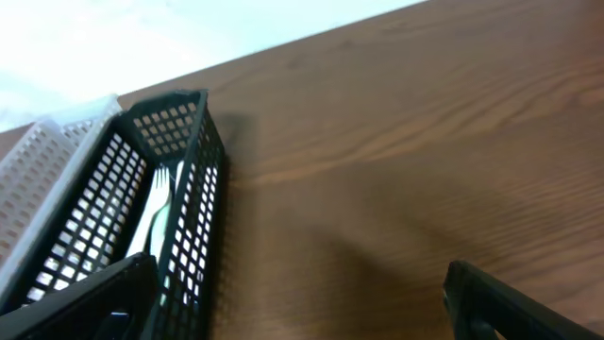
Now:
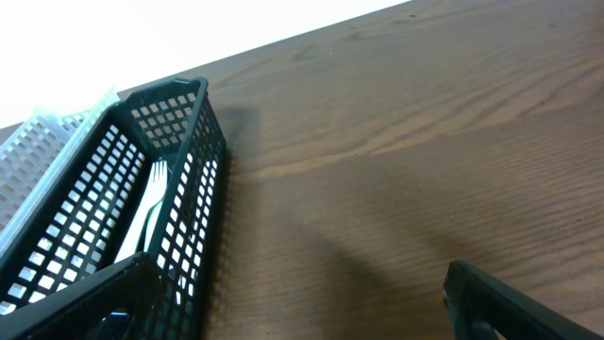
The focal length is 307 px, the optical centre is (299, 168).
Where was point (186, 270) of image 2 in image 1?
[192, 272]
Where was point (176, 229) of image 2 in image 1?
[183, 235]
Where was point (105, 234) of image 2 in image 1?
[112, 239]
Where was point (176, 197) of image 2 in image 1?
[183, 205]
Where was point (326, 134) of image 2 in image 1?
[320, 141]
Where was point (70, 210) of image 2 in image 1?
[80, 217]
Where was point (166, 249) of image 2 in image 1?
[175, 254]
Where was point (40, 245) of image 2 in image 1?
[54, 250]
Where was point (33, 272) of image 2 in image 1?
[49, 276]
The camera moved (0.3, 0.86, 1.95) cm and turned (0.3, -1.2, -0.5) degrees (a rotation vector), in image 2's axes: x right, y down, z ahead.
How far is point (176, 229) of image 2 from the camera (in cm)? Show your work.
In image 1: (183, 235)
Lens distortion: small
With the camera's turn undone = (183, 235) rotated by (-0.3, 1.2, 0.5) degrees = (190, 235)
Shift in x = 190 - 176 = 14 px
Pixels from centre = 190 - 299 = -109 px
Depth = (focal length * move right - pixels from centre * move ahead) / shift = (307 * 0.3 - (-109) * 1.95) / 14 = (92.1 - (-212.55)) / 14 = 304.65 / 14 = 21.8 cm
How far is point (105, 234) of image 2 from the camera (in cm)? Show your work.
In image 1: (112, 239)
Lens distortion: small
With the camera's turn undone = (112, 239) rotated by (-0.3, 1.2, 0.5) degrees = (120, 238)
Shift in x = 120 - 105 = 15 px
Pixels from centre = 120 - 299 = -179 px
Depth = (focal length * move right - pixels from centre * move ahead) / shift = (307 * 0.3 - (-179) * 1.95) / 15 = (92.1 - (-349.05)) / 15 = 441.15 / 15 = 29.4 cm
